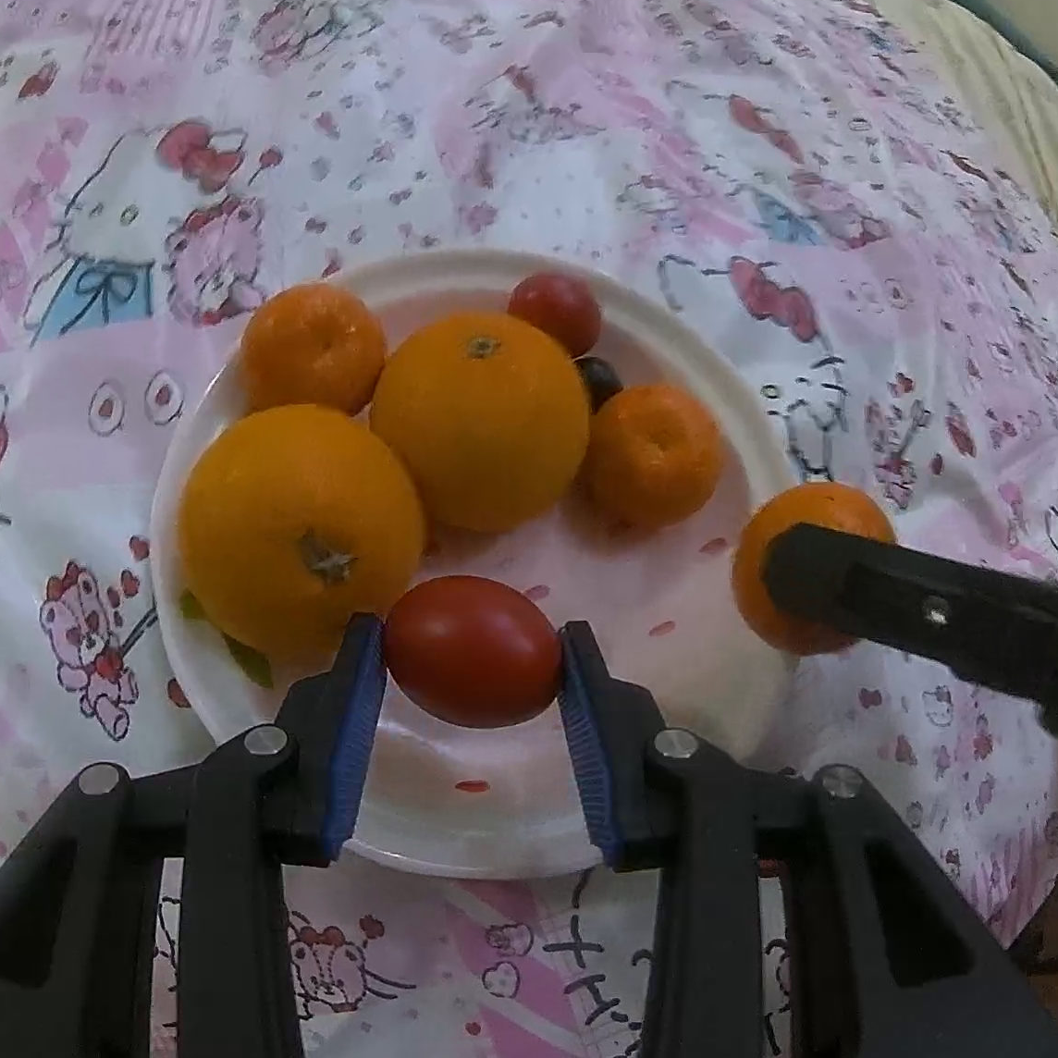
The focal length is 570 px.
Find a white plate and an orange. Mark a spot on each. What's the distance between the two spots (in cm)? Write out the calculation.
White plate: pixel (657, 605), depth ≈ 17.4 cm
Orange: pixel (482, 399), depth ≈ 14.1 cm
Difference in the image plane ≈ 8.2 cm
Depth difference = 17.4 − 14.1 = 3.3 cm
Total distance = √(difference in the image plane² + depth difference²) = √(8.2² + 3.3²) = 8.8 cm
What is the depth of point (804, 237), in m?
0.234
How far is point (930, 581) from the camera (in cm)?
7.4
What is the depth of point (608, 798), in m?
0.072
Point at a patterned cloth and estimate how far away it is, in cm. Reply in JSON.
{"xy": [184, 112], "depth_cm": 21.6}
